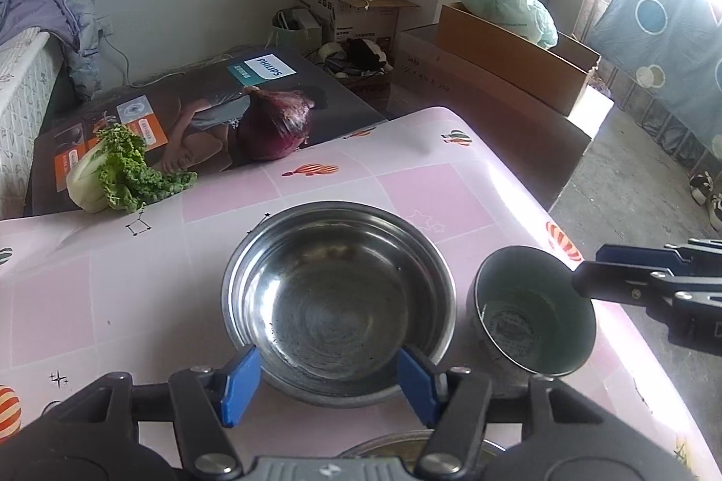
Suppose someone mistakenly exchanged the positions of the leafy cabbage and the red onion. Would the leafy cabbage end up on the right or left of the red onion from this camera's view? right
To push the leafy cabbage closer to the red onion, which way in the camera image should the gripper shove it, left or right? right
